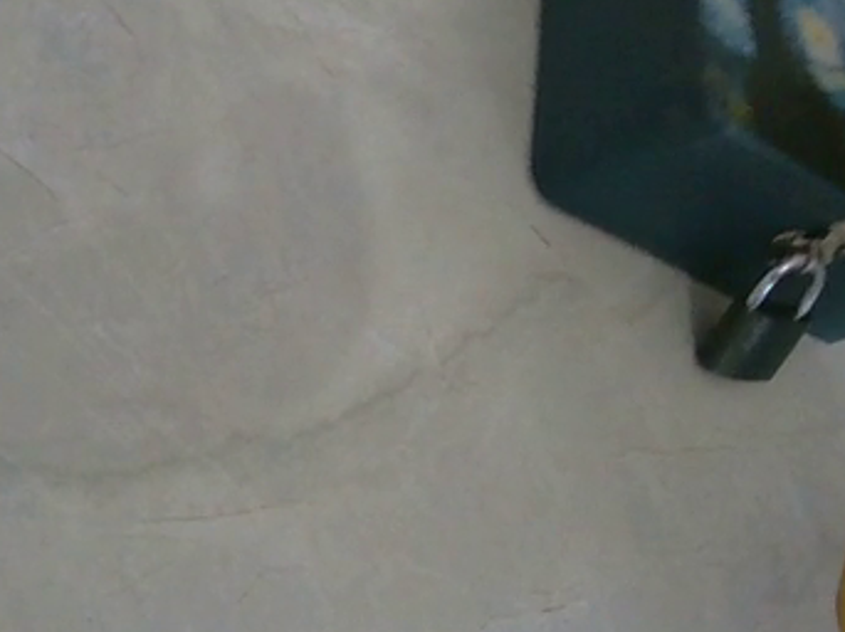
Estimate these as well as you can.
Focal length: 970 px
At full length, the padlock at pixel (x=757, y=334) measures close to 0.05 m.
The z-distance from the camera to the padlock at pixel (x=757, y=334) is 0.33 m.
